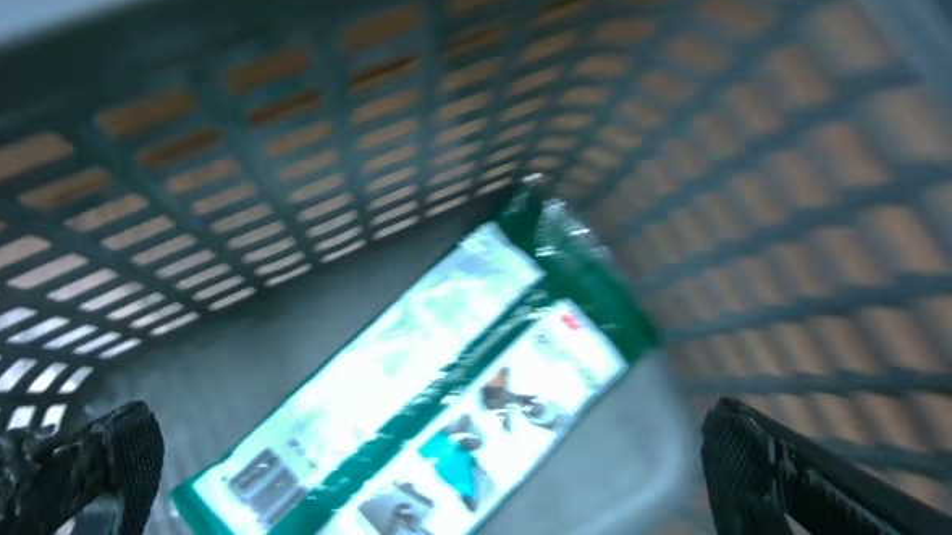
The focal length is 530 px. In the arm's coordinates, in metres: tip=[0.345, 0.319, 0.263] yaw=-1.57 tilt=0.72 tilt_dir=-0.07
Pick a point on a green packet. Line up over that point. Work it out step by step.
Green packet: at (404, 440)
Where the gripper would land: (407, 400)
Error right in the image ≈ -0.001 m
Error up in the image ≈ -0.024 m
Image right, in the arm's axes = (cos(yaw), sin(yaw)) = (cos(-1.57), sin(-1.57)) = (0.001, -1.000)
Image up, in the arm's axes = (-sin(yaw), cos(yaw)) = (1.000, 0.001)
Move = error right * image right + error up * image up = -0.001 * (0.001, -1.000) + (-0.024) * (1.000, 0.001) = (-0.024, 0.001) m
Goal = tip + move = (0.345, 0.319) + (-0.024, 0.001) = (0.321, 0.320) m
Length of the move = sqrt((-0.024)^2 + 0.001^2) = 0.024 m
Lined up already (within 0.02 m)? 0.024 >= 0.02, so no
